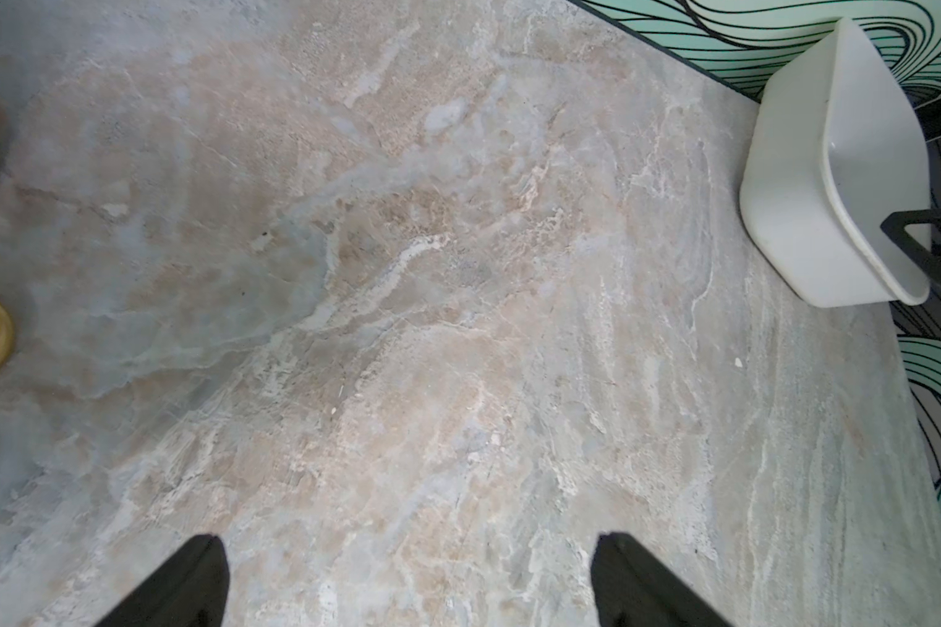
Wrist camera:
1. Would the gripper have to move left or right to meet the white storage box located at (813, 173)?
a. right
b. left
a
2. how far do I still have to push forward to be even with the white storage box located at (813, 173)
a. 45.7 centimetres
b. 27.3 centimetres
b
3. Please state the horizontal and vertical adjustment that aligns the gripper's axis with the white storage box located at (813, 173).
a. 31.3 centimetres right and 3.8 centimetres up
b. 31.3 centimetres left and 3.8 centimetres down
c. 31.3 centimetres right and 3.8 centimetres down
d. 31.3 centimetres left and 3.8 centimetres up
a
